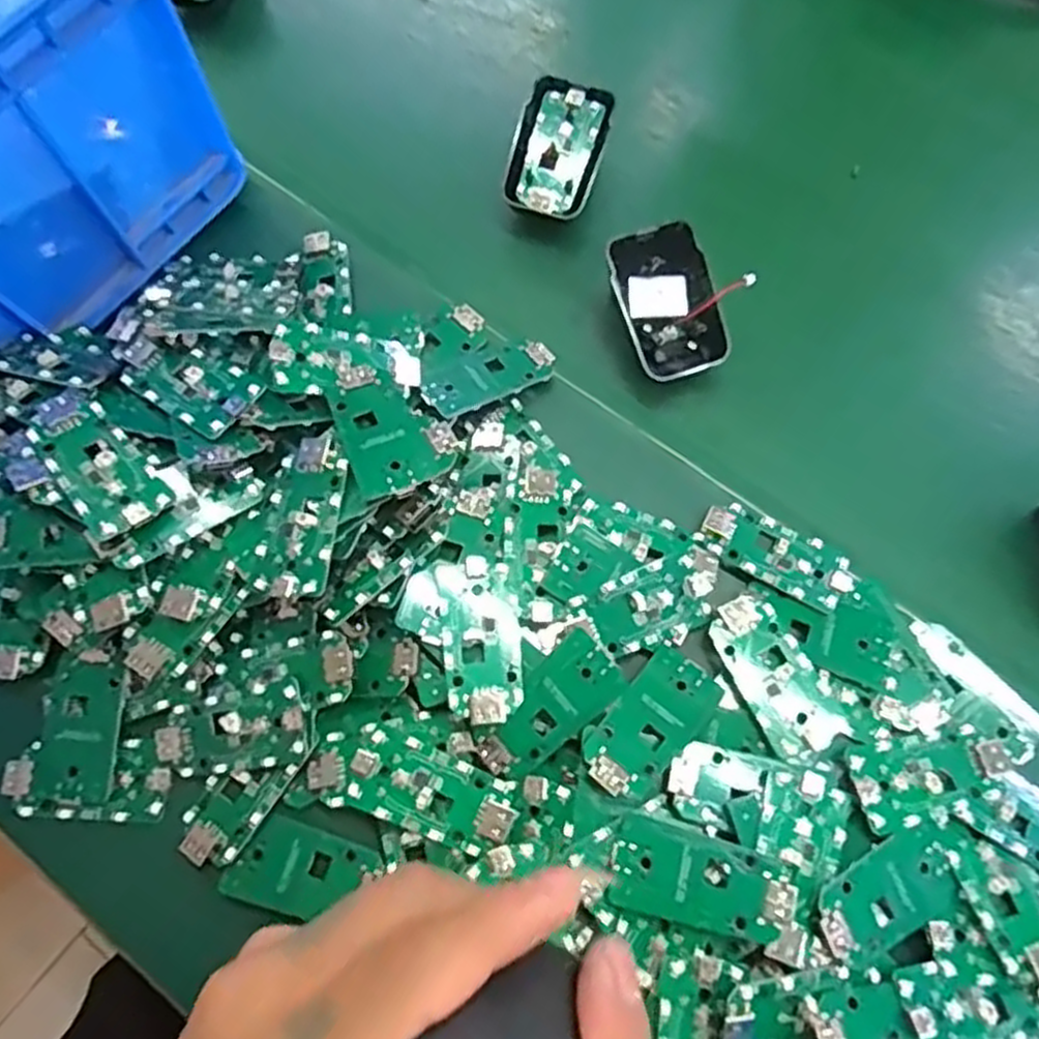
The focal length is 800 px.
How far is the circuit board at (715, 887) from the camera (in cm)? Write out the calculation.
Edge pixels: (610, 854), (797, 907)
Actual size ~ 7.0 cm
Size in the image = sqrt((797 - 610)**2 + (907 - 854)**2) = 194 px
Distance = focal length * actual size / size in the image = 800 * 7.0 / 194 = 28.9 cm
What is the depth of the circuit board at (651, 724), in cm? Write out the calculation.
Edge pixels: (695, 663), (601, 788)
Actual size ~ 6.1 cm
Size in the image = sqrt((695 - 601)**2 + (788 - 663)**2) = 156 px
Distance = focal length * actual size / size in the image = 800 * 6.1 / 156 = 31.3 cm
